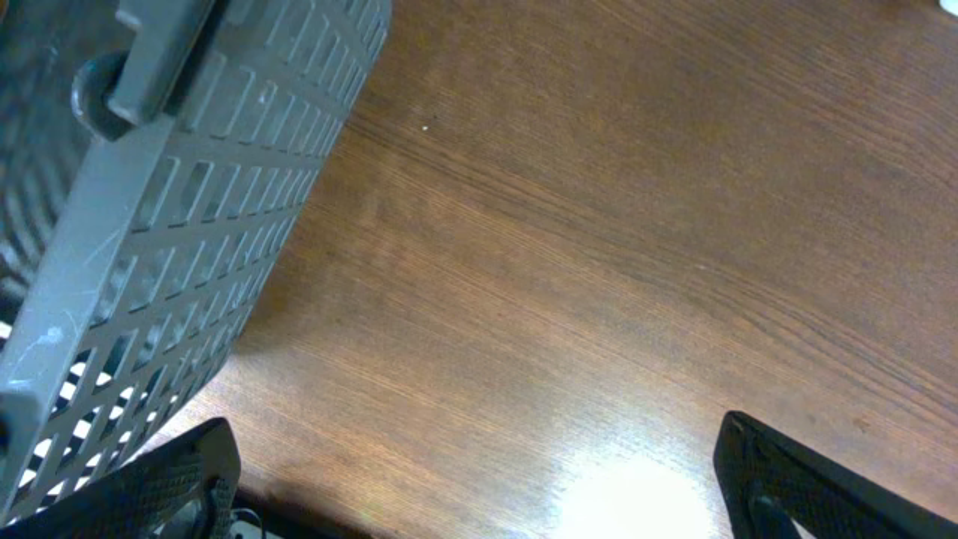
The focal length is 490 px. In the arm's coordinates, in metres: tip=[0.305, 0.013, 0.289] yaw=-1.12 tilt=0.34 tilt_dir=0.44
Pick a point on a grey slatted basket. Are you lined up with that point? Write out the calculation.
Grey slatted basket: at (187, 195)
Spot straight below the gripper: (479, 270)
Gap right in the picture ≈ -0.111 m
Gap up in the picture ≈ 0.051 m
Picture right, in the arm's axes = (cos(yaw), sin(yaw)) = (cos(-1.12), sin(-1.12)) = (0.436, -0.900)
Picture up, in the arm's axes = (-sin(yaw), cos(yaw)) = (0.900, 0.436)
Move = gap right * picture right + gap up * picture up = -0.111 * (0.436, -0.900) + 0.051 * (0.900, 0.436) = (-0.002, 0.122) m
New position = tip + move = (0.305, 0.013) + (-0.002, 0.122) = (0.303, 0.135) m
Distance to move = sqrt((-0.002)^2 + 0.122^2) = 0.122 m
Lined up (within 0.02 m)? 0.122 >= 0.02, so no
